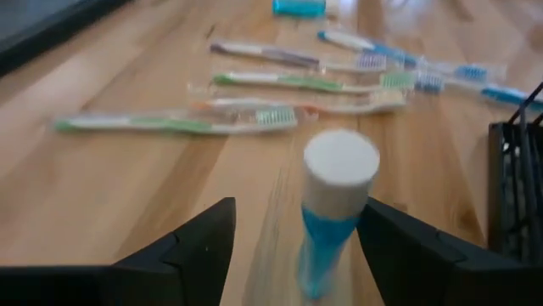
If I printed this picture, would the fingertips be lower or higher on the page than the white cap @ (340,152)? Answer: Lower
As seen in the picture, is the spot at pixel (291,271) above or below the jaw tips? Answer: Below
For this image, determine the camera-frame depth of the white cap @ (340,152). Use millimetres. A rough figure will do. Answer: 83 millimetres
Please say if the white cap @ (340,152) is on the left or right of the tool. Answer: Right
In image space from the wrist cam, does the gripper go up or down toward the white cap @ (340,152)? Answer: Up
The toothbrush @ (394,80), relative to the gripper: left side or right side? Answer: Right
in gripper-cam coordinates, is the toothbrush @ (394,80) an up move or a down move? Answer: Up
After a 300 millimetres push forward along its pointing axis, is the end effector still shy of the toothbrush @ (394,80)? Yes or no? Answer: No
